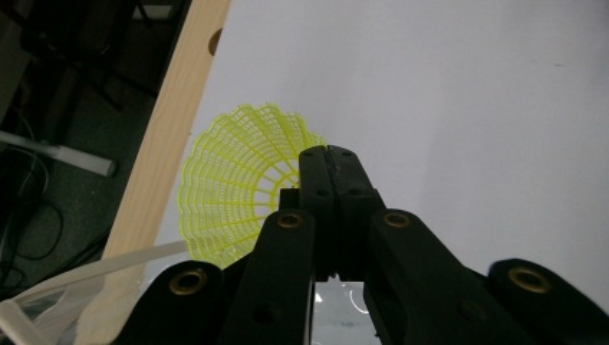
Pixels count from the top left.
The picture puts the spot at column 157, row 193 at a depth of forty-two centimetres.
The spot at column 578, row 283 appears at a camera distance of twenty-four centimetres.
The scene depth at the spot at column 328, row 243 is nine centimetres.
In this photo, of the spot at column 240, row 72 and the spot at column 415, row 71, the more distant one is the spot at column 240, row 72.
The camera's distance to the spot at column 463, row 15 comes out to thirty-two centimetres.
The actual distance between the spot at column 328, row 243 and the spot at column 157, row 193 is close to thirty-nine centimetres.
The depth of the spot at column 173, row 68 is forty-seven centimetres.
